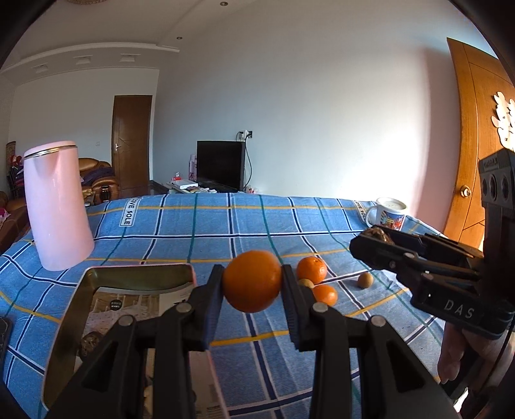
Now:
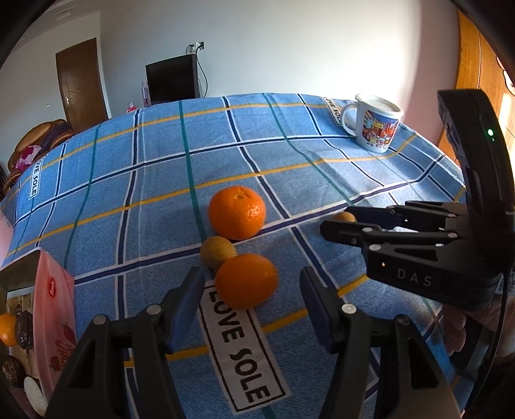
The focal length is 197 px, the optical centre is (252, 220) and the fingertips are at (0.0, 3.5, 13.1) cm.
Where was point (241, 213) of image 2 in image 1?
[317, 269]
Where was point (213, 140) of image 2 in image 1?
[284, 229]
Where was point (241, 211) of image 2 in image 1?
[317, 268]
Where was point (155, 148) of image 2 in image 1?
[245, 226]
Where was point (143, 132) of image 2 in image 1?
[236, 212]
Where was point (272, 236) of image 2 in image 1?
[328, 284]
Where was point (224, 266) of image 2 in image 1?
[313, 289]
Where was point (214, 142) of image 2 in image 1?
[285, 230]
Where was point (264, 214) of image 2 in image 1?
[325, 272]
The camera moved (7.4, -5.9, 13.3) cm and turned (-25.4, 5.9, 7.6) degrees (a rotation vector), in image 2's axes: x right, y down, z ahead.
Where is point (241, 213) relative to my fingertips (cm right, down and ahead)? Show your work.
Match in image 1: (317, 269)
Lens distortion: too large to triangulate
Depth by eye ≈ 14.4 cm
Right of the camera = (x − centre x) × depth / focal length = (241 − 252) × 14.4 / 197 = -0.8 cm
Down from the camera = (y − centre y) × depth / focal length = (213 − 220) × 14.4 / 197 = -0.5 cm
From the fingertips = (right, down, depth) − fingertips = (-0.8, -0.5, 14.4) − (0.0, 3.5, 13.1) = (-0.8, -4.0, 1.3) cm
Between the fingers? no
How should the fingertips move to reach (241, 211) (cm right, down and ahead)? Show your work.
Match in image 1: (317, 268)
Lens distortion: too large to triangulate
Depth by eye ≈ 14.4 cm
Right of the camera = (x − centre x) × depth / focal length = (241 − 252) × 14.4 / 197 = -0.8 cm
Down from the camera = (y − centre y) × depth / focal length = (211 − 220) × 14.4 / 197 = -0.7 cm
From the fingertips = (right, down, depth) − fingertips = (-0.8, -0.7, 14.4) − (0.0, 3.5, 13.1) = (-0.8, -4.2, 1.3) cm
Between the fingers? no
